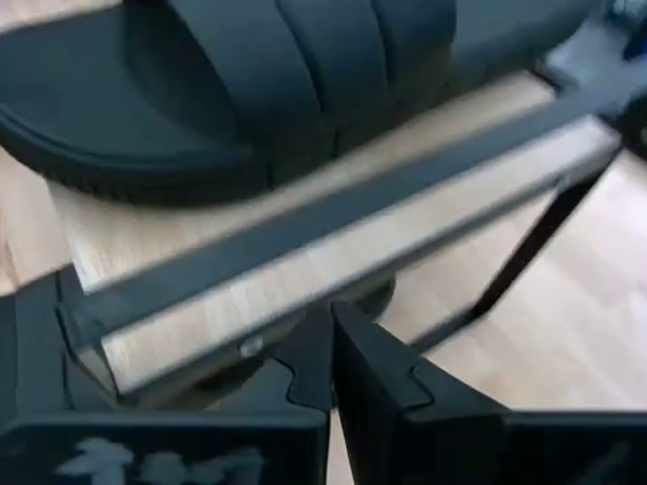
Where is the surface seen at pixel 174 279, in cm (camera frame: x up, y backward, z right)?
(-0.8, -9.4, -3.3)

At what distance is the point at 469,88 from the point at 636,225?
0.895 feet

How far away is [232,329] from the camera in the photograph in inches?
4.18

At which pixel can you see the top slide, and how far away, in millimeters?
(256, 81), 115 millimeters

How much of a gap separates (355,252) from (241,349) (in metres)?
0.040

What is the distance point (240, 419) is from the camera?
3.5 centimetres

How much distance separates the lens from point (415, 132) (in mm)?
158

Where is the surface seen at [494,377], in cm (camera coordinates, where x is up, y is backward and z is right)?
(-8.2, -27.2, 10.2)

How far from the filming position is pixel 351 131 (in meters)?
0.141

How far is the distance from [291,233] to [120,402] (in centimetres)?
5.5

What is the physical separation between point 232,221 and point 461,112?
9.7 cm

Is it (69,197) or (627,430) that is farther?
(69,197)

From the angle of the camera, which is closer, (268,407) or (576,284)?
(268,407)

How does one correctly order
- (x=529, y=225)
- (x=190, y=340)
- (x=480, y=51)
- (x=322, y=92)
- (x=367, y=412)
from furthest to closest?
(x=529, y=225) → (x=480, y=51) → (x=322, y=92) → (x=190, y=340) → (x=367, y=412)

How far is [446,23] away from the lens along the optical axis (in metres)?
0.138

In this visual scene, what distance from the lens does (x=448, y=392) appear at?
2.51 inches

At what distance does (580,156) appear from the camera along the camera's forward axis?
15.4cm

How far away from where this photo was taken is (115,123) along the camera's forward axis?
0.121m
